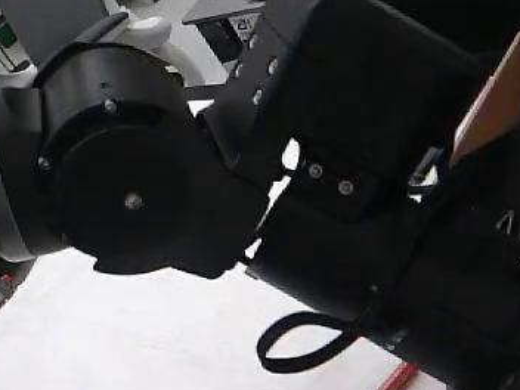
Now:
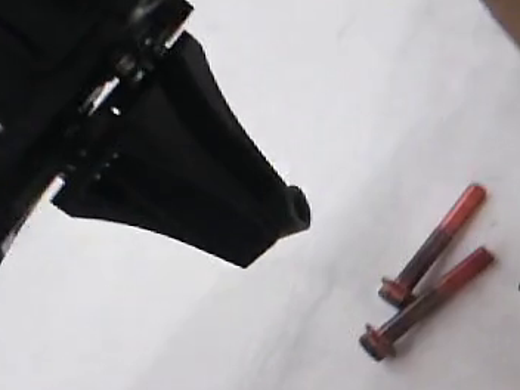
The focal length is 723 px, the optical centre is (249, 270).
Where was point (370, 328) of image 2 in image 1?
out of view
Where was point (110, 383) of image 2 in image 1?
out of view
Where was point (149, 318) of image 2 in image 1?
out of view
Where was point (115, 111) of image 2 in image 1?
moved
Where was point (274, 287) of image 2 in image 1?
out of view
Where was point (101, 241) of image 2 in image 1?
[52, 367]
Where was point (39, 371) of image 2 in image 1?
out of view
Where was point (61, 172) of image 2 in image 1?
moved
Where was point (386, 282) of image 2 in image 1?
out of view
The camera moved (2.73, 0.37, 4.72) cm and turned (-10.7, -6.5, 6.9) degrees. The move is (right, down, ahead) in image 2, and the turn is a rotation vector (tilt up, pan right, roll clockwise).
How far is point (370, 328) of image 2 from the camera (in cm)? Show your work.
In image 1: out of view, so can't triangulate
Depth ≈ 33.6 cm
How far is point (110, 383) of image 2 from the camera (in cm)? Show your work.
In image 1: out of view, so can't triangulate
Depth ≈ 47.7 cm
